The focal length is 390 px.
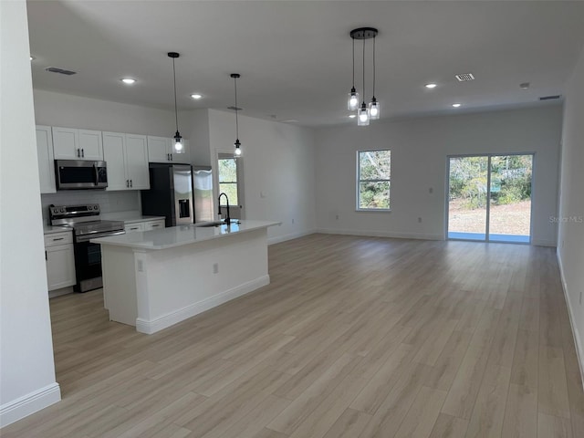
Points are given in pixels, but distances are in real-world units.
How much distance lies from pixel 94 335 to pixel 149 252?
3.17ft

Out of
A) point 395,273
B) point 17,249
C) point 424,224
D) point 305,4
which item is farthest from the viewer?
point 424,224

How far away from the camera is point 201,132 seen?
695 cm

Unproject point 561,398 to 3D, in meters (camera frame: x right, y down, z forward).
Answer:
(1.75, 1.17, 2.51)

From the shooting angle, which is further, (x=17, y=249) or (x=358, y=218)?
(x=358, y=218)

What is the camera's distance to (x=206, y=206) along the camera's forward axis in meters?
6.70

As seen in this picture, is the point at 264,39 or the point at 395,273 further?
the point at 395,273

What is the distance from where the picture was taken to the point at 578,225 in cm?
352

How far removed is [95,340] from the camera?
3547mm

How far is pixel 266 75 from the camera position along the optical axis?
15.4 feet

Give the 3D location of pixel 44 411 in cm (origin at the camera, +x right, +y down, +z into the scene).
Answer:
(-157, 121, 244)

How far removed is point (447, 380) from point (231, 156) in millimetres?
5954

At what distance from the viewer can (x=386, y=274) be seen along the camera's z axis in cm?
581

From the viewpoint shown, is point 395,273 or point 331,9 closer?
point 331,9

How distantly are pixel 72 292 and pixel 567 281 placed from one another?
6162 mm

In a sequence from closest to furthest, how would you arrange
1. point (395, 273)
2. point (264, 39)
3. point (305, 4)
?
point (305, 4), point (264, 39), point (395, 273)

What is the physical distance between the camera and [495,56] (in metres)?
4.07

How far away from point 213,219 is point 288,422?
495cm

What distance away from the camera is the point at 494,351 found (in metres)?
3.20

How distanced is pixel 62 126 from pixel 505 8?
17.9ft

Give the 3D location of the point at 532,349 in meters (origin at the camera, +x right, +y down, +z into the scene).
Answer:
(2.00, 1.09, 3.21)

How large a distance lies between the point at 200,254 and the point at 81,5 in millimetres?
2459

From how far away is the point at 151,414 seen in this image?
95.0 inches
